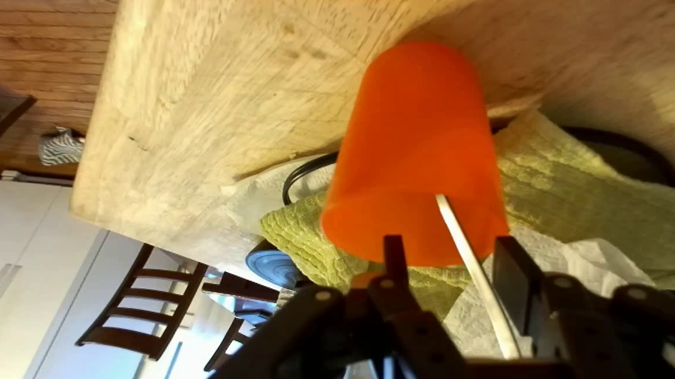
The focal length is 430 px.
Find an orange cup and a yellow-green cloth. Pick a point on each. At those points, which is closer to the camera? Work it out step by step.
Orange cup: pixel (418, 149), depth: about 15.3 cm
Yellow-green cloth: pixel (571, 200), depth: about 23.7 cm
Compare the depths: 15.3 < 23.7
Answer: orange cup
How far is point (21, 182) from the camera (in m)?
2.57
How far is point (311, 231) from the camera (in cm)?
31.1
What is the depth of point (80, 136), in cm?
219.8
